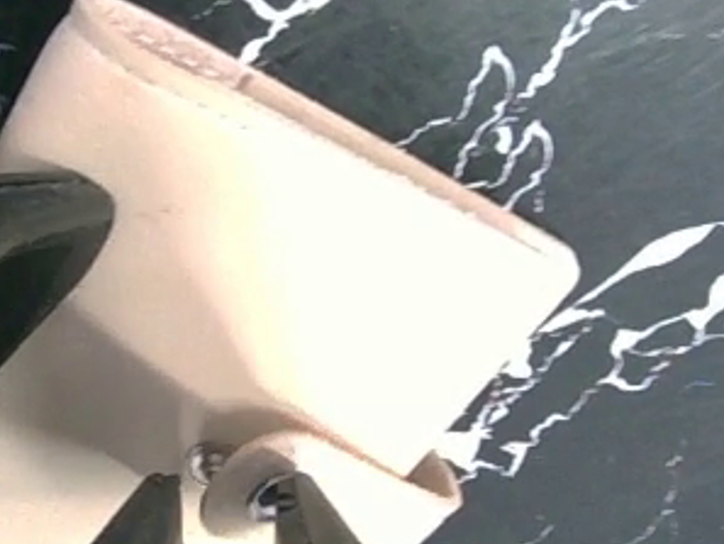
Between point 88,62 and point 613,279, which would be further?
point 613,279

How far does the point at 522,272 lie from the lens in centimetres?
14.5

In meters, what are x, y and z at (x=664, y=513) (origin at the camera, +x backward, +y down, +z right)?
(-0.201, 0.045, 0.056)

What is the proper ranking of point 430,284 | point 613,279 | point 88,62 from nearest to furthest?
point 88,62
point 430,284
point 613,279

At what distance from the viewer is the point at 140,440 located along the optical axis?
0.489 ft

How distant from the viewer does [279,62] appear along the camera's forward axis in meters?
0.136

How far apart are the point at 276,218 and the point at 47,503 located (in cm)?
5.7

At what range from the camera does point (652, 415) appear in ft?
0.608

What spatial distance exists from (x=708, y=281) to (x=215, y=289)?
0.078 m

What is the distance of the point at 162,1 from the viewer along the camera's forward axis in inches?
5.07

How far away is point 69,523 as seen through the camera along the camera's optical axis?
15.4 centimetres

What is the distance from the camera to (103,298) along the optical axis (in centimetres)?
13.7

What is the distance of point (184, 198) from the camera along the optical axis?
0.131 m

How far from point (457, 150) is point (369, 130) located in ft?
0.042

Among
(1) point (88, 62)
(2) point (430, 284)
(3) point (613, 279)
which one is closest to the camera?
(1) point (88, 62)

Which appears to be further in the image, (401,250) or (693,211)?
(693,211)

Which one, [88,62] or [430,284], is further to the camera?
[430,284]

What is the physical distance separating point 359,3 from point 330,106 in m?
0.014

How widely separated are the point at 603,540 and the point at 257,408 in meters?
0.087

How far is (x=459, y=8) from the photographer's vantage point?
13.6 centimetres

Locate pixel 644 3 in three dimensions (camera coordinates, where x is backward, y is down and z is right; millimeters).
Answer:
(-140, -33, 35)

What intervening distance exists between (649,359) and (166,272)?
0.084 meters

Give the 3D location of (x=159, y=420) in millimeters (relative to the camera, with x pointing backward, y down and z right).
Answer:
(-148, 21, -29)
